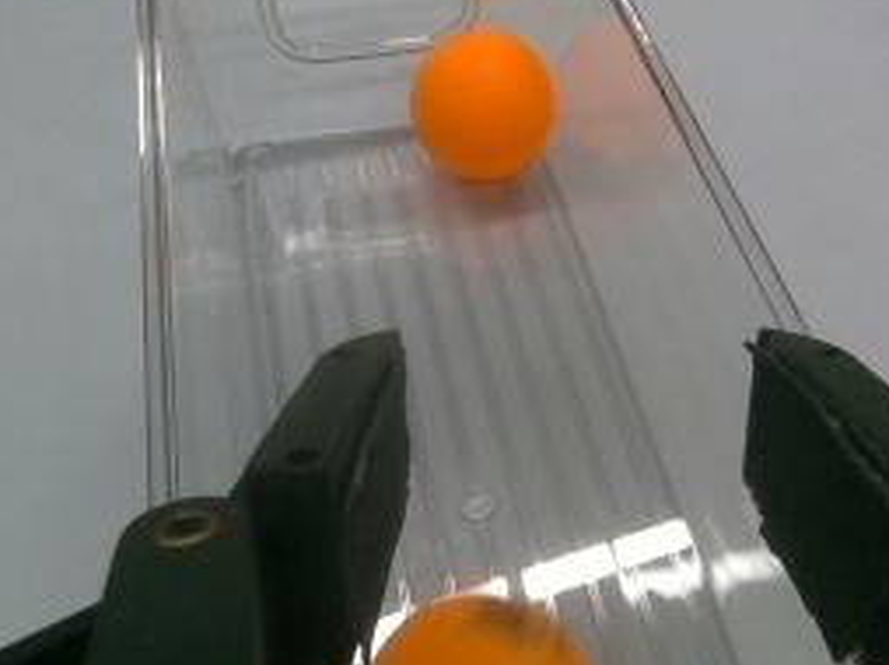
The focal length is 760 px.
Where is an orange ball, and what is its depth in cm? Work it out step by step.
Position in the image: (481, 85)
Edges: (481, 29), (481, 176)
Span in the image = 176 − 29 = 147 px
True span ≈ 3.7 cm
Depth = focal length × true span ÷ span in the image = 760 × 3.7 ÷ 147 = 19.1 cm
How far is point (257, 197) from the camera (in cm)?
21.6
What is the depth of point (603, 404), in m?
0.190
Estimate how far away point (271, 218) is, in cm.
21.2
